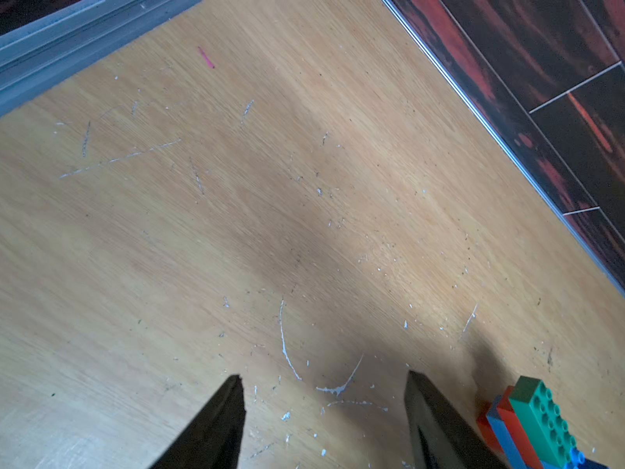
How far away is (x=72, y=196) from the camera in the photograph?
0.645ft

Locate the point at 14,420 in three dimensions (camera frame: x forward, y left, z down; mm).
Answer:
(161, 178, 104)

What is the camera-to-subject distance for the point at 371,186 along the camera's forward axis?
31.5 cm

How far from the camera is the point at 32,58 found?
0.203 metres

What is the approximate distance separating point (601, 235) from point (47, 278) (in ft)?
2.642

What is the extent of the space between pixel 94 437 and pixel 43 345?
0.064 metres

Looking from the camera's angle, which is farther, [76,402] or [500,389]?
[500,389]

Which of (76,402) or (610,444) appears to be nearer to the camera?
(76,402)

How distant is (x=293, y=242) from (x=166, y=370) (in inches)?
5.45

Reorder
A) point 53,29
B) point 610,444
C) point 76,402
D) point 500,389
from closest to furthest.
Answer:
point 76,402, point 53,29, point 500,389, point 610,444

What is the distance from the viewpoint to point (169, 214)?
0.719ft

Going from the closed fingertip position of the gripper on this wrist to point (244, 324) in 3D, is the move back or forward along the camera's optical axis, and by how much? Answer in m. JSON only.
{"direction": "forward", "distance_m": 0.129}

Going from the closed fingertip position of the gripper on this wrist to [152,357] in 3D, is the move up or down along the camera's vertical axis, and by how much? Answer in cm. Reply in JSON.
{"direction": "down", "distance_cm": 3.2}

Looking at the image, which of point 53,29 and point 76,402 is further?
point 53,29

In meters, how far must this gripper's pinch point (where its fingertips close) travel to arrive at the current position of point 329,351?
0.163

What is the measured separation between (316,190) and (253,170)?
0.223 ft

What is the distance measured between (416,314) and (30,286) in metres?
0.332

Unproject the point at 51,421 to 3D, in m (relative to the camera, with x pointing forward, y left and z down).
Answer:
(0.167, 0.162, 0.109)

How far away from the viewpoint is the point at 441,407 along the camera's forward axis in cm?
7.3

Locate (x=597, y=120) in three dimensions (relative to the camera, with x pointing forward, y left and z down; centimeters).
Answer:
(38.3, -42.9, -16.1)

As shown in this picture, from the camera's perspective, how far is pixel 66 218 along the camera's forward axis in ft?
0.630

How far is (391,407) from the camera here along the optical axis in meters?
0.262

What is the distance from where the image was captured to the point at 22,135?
0.194 m

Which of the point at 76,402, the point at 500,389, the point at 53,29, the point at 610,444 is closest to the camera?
the point at 76,402

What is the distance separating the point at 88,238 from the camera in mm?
194

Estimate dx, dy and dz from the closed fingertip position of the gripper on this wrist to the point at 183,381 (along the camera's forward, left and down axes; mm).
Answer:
(103, 99, 51)

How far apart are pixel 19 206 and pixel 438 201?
16.22 inches
